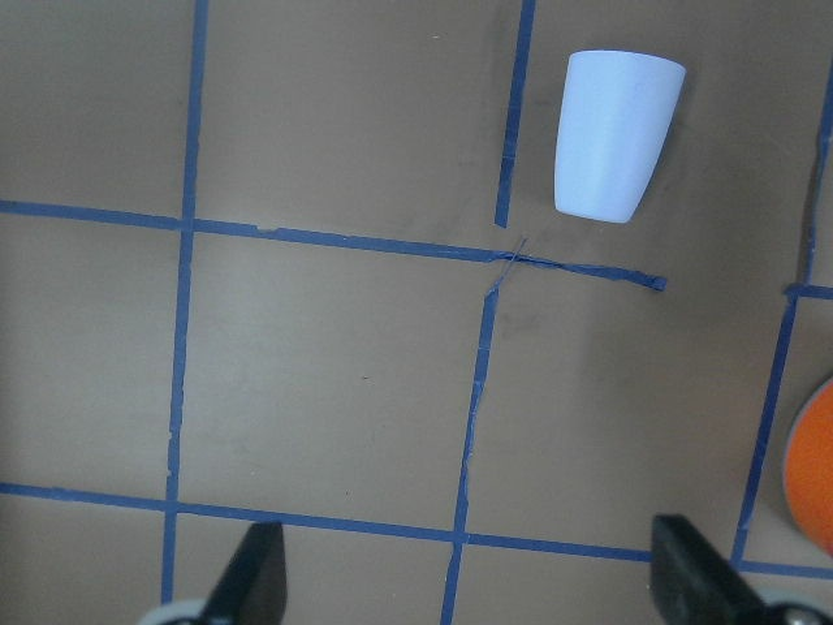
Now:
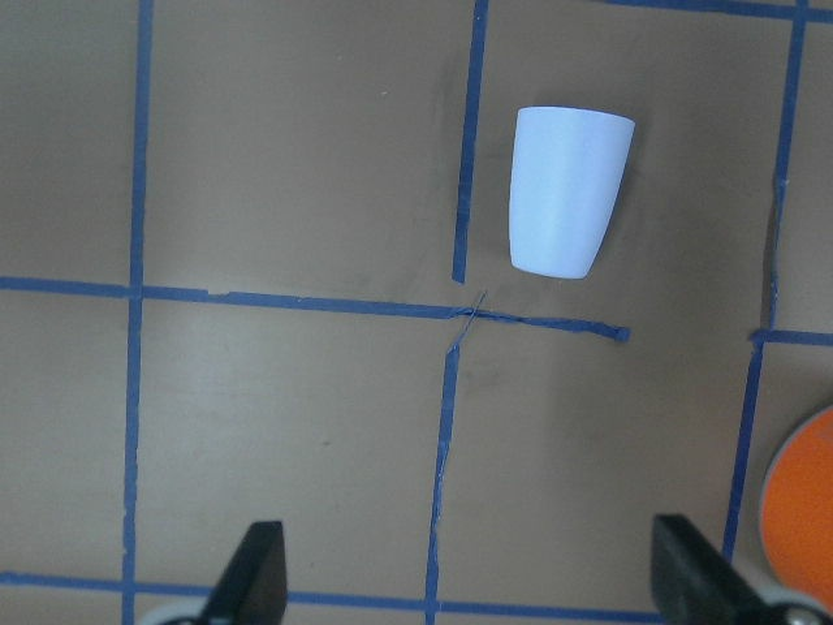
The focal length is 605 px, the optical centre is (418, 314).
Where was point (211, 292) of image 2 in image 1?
[260, 227]
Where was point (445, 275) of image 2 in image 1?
[488, 219]
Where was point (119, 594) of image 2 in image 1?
[161, 513]
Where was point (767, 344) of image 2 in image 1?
[800, 298]
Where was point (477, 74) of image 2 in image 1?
[528, 19]
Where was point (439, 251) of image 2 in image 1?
[483, 195]
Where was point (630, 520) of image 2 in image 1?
[656, 465]
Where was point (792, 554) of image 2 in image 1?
[813, 501]
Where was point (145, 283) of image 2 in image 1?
[196, 217]
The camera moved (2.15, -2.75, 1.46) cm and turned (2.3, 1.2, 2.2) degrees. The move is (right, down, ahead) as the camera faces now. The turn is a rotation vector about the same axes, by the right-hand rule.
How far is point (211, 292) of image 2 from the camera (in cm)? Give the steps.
Same point in image 1: (260, 227)
Lens distortion: small
With the camera's turn undone = (260, 227) rotated by (-2.3, -1.2, -2.2) degrees = (244, 258)
Parallax in y = 258 - 292 = -34 px
Pixels from centre = 258 - 314 = -56 px
Depth = (focal length * move down - pixels from centre * move ahead) / parallax = (605 * (-2.75) - (-56) * 1.46) / (-34) = (-1663.75 - (-81.76)) / (-34) = -1581.99 / (-34) = 46.5 cm
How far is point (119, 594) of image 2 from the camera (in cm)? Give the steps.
Same point in image 1: (161, 513)
Lens distortion: small
With the camera's turn undone = (161, 513) rotated by (-2.3, -1.2, -2.2) degrees = (151, 553)
Parallax in y = 553 - 594 = -41 px
Pixels from centre = 553 - 314 = 239 px
Depth = (focal length * move down - pixels from centre * move ahead) / parallax = (605 * (-2.75) - 239 * 1.46) / (-41) = (-1663.75 - 348.94) / (-41) = -2012.69 / (-41) = 49.1 cm
